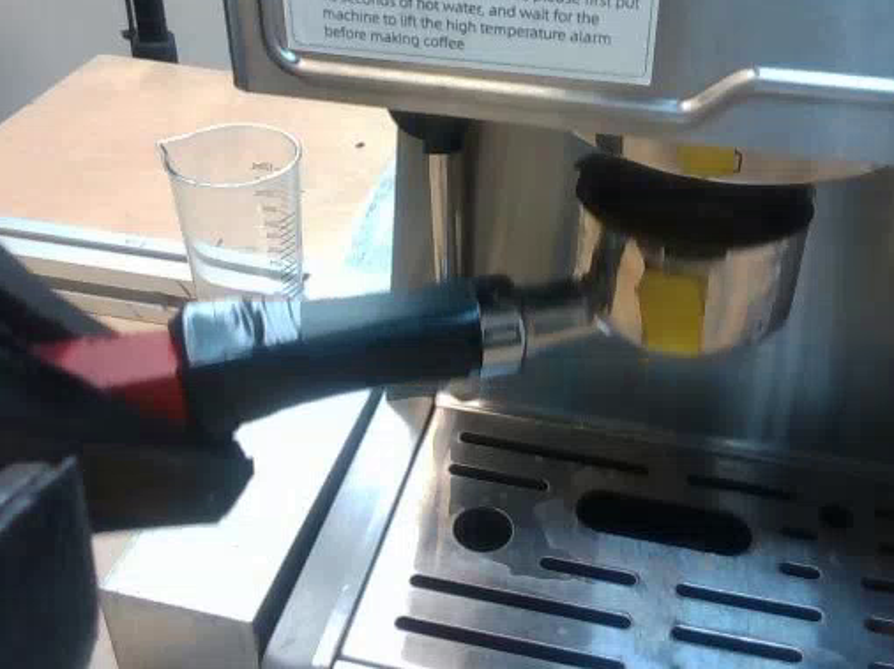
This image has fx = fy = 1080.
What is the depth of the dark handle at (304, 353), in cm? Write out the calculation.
Physical size ~ 7.1 cm
Endpoints: (182, 373), (479, 325)
Size in the image = sqrt((479 - 182)**2 + (373 - 325)**2) = 301 px
Depth = focal length * physical size / size in the image = 1080 * 7.1 / 301 = 25.5 cm
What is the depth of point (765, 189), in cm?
25.0
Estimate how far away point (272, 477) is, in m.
0.367
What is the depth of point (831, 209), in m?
0.323
